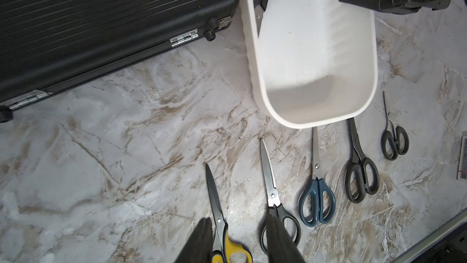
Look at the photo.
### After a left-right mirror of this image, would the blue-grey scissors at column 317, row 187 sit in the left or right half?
left

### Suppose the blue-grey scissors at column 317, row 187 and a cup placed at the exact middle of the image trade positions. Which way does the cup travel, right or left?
right

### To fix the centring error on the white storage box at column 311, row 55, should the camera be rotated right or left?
right

